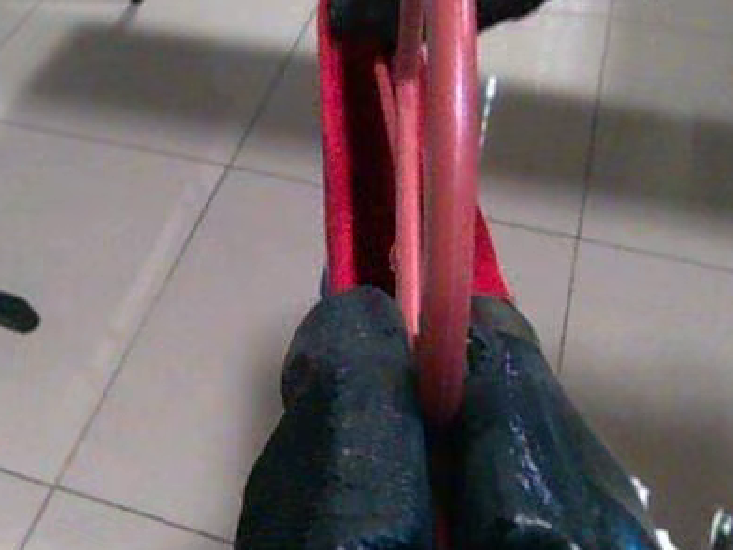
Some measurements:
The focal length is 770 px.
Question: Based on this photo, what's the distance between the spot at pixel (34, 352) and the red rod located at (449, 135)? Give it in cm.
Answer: 102.0cm.

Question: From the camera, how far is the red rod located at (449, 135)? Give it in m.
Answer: 0.065m.

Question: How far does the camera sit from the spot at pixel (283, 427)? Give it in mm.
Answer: 71mm.

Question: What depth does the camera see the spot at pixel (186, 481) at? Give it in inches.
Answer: 35.0in.

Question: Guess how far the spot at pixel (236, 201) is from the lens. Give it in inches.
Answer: 44.2in.

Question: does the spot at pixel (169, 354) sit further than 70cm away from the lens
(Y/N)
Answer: Y.

